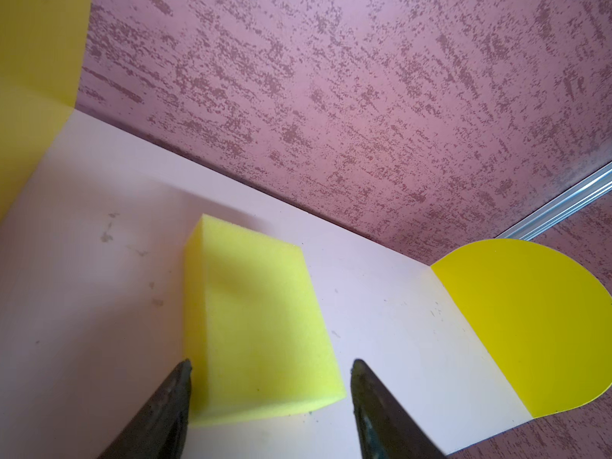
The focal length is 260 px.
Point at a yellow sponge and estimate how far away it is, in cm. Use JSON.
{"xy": [259, 352], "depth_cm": 11.0}
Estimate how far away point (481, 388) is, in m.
0.270
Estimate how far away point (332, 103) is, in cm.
31.8
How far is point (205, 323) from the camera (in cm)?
10.5
